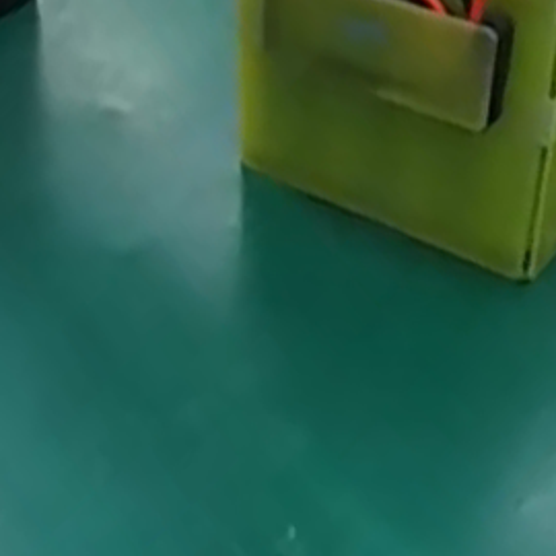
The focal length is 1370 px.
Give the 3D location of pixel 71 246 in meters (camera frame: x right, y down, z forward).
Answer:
(-0.085, -0.013, 0.558)

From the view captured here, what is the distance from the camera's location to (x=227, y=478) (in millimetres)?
460

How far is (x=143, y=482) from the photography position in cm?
46.0

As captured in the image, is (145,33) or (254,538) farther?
(145,33)

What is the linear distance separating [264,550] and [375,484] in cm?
4.6

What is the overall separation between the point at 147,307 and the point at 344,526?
13.0 cm

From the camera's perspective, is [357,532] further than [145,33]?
No

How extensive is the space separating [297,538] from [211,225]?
0.172 metres

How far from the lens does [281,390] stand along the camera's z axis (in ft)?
1.617

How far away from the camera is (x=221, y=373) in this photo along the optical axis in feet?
1.643

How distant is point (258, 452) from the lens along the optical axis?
18.44 inches

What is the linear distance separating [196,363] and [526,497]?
128mm

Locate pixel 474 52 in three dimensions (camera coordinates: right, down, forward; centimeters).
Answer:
(6.7, -7.7, 47.8)

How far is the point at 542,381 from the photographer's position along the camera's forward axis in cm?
50.4

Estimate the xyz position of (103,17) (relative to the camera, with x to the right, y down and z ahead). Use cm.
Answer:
(-9.3, -13.9, 72.7)

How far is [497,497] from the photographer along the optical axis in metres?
0.454

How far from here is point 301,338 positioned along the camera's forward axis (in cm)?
51.5

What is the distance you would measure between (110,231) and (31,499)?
0.145 metres

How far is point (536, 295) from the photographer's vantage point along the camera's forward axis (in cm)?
54.1

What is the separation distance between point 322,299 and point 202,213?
71 millimetres
